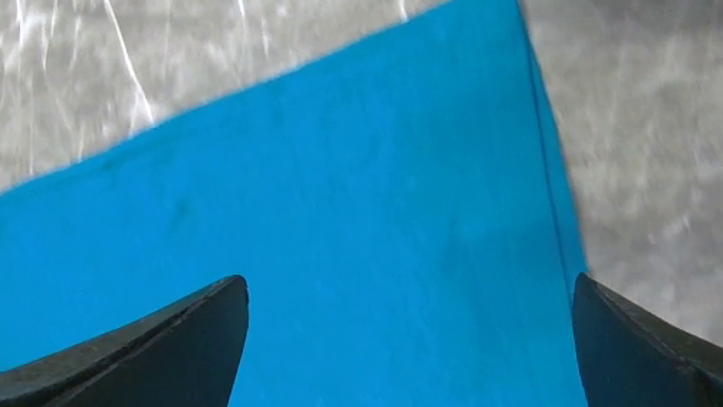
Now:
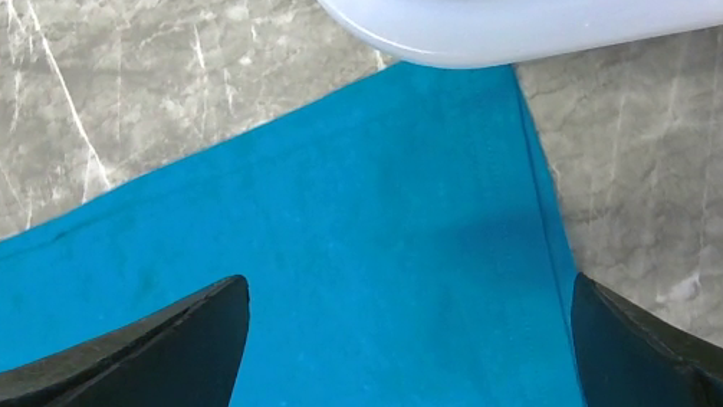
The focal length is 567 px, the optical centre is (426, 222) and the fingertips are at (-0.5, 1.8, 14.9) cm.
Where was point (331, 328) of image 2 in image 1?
[346, 259]
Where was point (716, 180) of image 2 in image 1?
[708, 129]
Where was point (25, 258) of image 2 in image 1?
[74, 186]
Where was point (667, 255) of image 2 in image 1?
[659, 198]
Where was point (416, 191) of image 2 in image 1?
[430, 133]
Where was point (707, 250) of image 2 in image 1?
[698, 195]
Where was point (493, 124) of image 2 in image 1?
[503, 71]
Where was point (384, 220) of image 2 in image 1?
[399, 159]
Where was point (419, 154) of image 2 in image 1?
[434, 98]
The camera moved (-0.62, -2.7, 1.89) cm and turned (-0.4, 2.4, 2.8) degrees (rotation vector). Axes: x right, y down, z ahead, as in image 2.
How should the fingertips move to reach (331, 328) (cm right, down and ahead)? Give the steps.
In image 1: (346, 259)
Lens distortion: small
With the camera's turn undone = (346, 259) rotated by (0.4, -2.4, -2.8) degrees = (323, 260)
Disparity in y = 260 - 328 = -68 px
Pixels from centre = 260 - 222 = 38 px
Depth = (focal length * move down - pixels from centre * move ahead) / disparity = (567 * (-2.7) - 38 * 1.89) / (-68) = (-1530.9 - 71.82) / (-68) = -1602.72 / (-68) = 23.6 cm
Right of the camera = (x - centre x) * depth / focal length = (331 - 426) * 23.6 / 567 = -4.0 cm
Down from the camera = (y - centre y) * depth / focal length = (328 - 222) * 23.6 / 567 = 4.4 cm
From the fingertips = (right, down, depth) - fingertips = (-4.0, 4.4, 23.6) - (-0.5, 1.8, 14.9) = (-3.5, 2.6, 8.7) cm
Would the fingertips close on that exact spot? no
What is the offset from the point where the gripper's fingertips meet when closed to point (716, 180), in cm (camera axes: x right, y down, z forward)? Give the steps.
In image 1: (708, 129)
Lens distortion: small
With the camera's turn undone = (708, 129) rotated by (0.4, -2.4, -2.8) degrees = (674, 114)
Disparity in y = 114 - 180 = -66 px
Pixels from centre = 114 - 222 = -108 px
Depth = (focal length * move down - pixels from centre * move ahead) / disparity = (567 * (-2.7) - (-108) * 1.89) / (-66) = (-1530.9 - (-204.12)) / (-66) = -1326.78 / (-66) = 20.1 cm
Right of the camera = (x - centre x) * depth / focal length = (716 - 426) * 20.1 / 567 = 10.3 cm
Down from the camera = (y - centre y) * depth / focal length = (180 - 222) * 20.1 / 567 = -1.5 cm
From the fingertips = (right, down, depth) - fingertips = (10.3, -1.5, 20.1) - (-0.5, 1.8, 14.9) = (10.8, -3.3, 5.2) cm
Would the fingertips close on that exact spot? no
